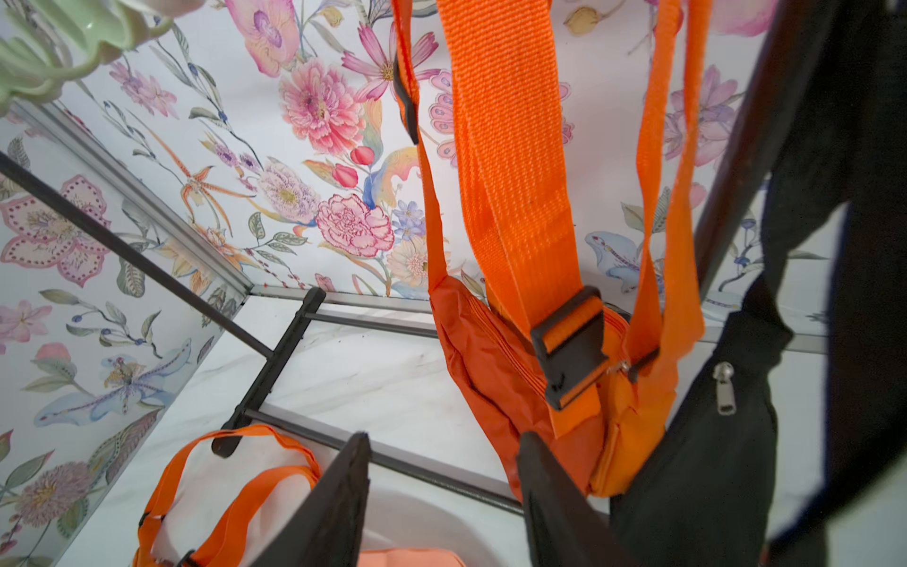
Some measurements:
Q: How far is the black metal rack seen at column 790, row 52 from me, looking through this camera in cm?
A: 9.3 cm
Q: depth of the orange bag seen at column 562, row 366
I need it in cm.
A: 16.3 cm
